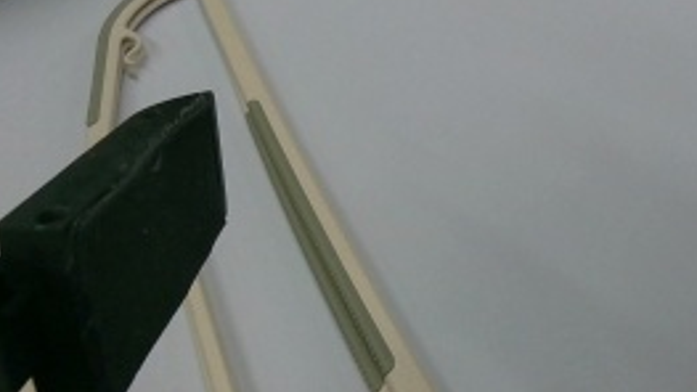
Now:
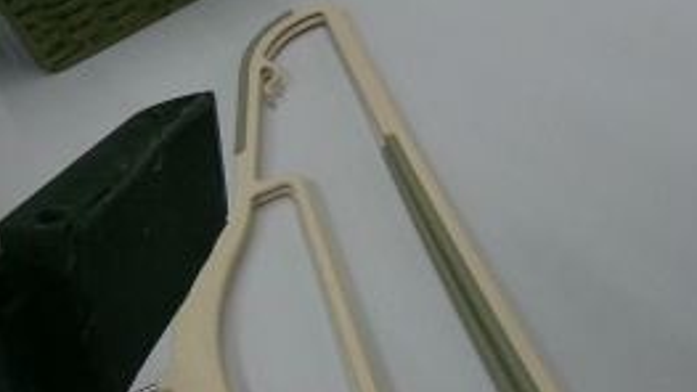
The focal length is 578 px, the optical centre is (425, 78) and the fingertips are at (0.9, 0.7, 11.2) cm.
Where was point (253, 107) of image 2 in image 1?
[110, 77]
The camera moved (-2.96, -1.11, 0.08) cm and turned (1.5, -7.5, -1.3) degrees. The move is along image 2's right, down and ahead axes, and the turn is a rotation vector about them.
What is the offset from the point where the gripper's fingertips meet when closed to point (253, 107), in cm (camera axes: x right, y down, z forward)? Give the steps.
In image 1: (110, 77)
Lens distortion: small
With the camera's turn undone = (110, 77) rotated by (-1.5, 7.5, 1.3) degrees = (202, 86)
Parallax in x = 202 - 253 = -51 px
Pixels from centre = 202 - 425 = -223 px
Depth = (focal length × move right - pixels from centre × move ahead) / parallax = (578 × (-2.96) - (-223) × 0.08) / (-51) = (-1710.88 - (-17.84)) / (-51) = -1693.04 / (-51) = 33.2 cm
Right of the camera = (x - centre x) × depth / focal length = (253 - 425) × 33.2 / 578 = -9.9 cm
Down from the camera = (y - centre y) × depth / focal length = (107 - 78) × 33.2 / 578 = 1.7 cm
From the fingertips = (right, down, depth) - fingertips = (-9.9, 1.7, 33.2) - (0.9, 0.7, 11.2) = (-10.8, 1.0, 22.0) cm
Between the fingers? no
